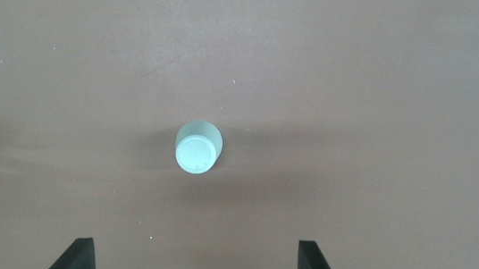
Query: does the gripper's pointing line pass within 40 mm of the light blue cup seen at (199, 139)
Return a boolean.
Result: true
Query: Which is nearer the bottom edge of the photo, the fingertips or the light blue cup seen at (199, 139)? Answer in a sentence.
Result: The fingertips are closer to the bottom edge than the light blue cup seen at (199, 139).
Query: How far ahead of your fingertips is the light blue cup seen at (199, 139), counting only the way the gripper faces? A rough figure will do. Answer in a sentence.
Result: To be level with the light blue cup seen at (199, 139), the gripper must still advance 314 mm.
